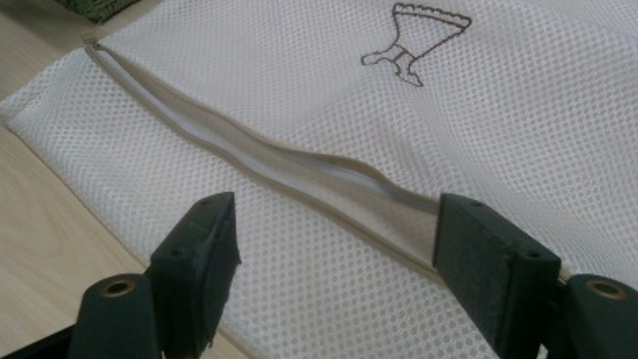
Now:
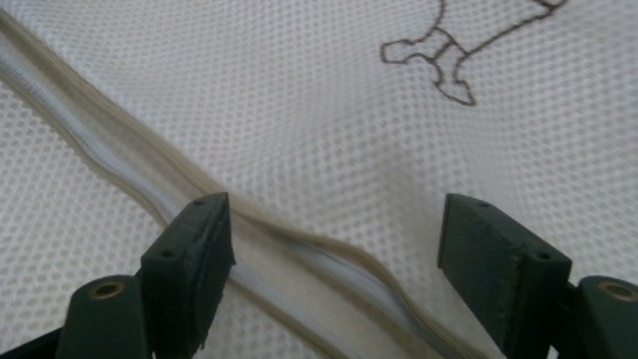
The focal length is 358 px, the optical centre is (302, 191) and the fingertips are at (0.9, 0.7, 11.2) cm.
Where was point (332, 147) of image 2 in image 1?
[338, 115]
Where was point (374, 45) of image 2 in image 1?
[356, 55]
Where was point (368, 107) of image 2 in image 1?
[356, 90]
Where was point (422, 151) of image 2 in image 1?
[391, 114]
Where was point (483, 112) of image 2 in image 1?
[428, 90]
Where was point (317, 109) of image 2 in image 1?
[324, 93]
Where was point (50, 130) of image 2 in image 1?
[154, 119]
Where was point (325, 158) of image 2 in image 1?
[334, 121]
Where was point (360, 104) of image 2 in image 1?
[351, 88]
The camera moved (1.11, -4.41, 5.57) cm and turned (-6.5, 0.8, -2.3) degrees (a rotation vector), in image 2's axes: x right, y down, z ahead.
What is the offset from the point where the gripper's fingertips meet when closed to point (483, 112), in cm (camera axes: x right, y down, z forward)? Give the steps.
Match in image 1: (428, 90)
Lens distortion: small
With the camera's turn undone = (428, 90) rotated by (6.5, -0.8, 2.3) degrees = (432, 50)
Disparity in y = 50 − 112 = -62 px
Pixels from centre = 50 − 191 = -141 px
Depth = (focal length × move down − pixels from centre × move ahead) ÷ disparity = (358 × (-4.41) − (-141) × 5.57) ÷ (-62) = (-1578.78 − (-785.37)) ÷ (-62) = -793.41 ÷ (-62) = 12.8 cm
Right of the camera = (x − centre x) × depth ÷ focal length = (483 − 302) × 12.8 ÷ 358 = 6.5 cm
Down from the camera = (y − centre y) × depth ÷ focal length = (112 − 191) × 12.8 ÷ 358 = -2.8 cm
Offset = (right, down, depth) − fingertips = (6.5, -2.8, 12.8) − (0.9, 0.7, 11.2) = (5.6, -3.5, 1.6) cm
Between the fingers? no
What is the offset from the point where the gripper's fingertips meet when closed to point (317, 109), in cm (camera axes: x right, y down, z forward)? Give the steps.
Match in image 1: (324, 93)
Lens distortion: small
With the camera's turn undone = (324, 93) rotated by (6.5, -0.8, 2.3) degrees = (325, 49)
Disparity in y = 49 − 109 = -60 px
Pixels from centre = 49 − 191 = -142 px
Depth = (focal length × move down − pixels from centre × move ahead) ÷ disparity = (358 × (-4.41) − (-142) × 5.57) ÷ (-60) = (-1578.78 − (-790.94)) ÷ (-60) = -787.84 ÷ (-60) = 13.1 cm
Right of the camera = (x − centre x) × depth ÷ focal length = (317 − 302) × 13.1 ÷ 358 = 0.5 cm
Down from the camera = (y − centre y) × depth ÷ focal length = (109 − 191) × 13.1 ÷ 358 = -3.0 cm
Offset = (right, down, depth) − fingertips = (0.5, -3.0, 13.1) − (0.9, 0.7, 11.2) = (-0.4, -3.7, 1.9) cm
Between the fingers? no
